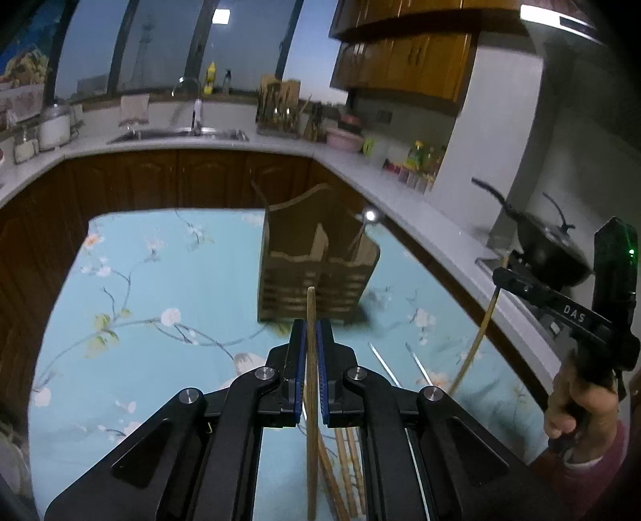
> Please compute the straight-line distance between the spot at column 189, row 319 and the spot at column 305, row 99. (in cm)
173.9
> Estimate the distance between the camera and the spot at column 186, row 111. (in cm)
129.0
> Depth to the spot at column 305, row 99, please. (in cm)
150.7
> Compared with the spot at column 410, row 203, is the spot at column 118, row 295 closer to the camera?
yes
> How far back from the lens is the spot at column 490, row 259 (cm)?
59.0
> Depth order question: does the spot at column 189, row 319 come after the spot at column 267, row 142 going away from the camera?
no
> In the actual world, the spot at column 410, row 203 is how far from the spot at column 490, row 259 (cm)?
37.5
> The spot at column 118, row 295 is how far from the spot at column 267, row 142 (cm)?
119.2
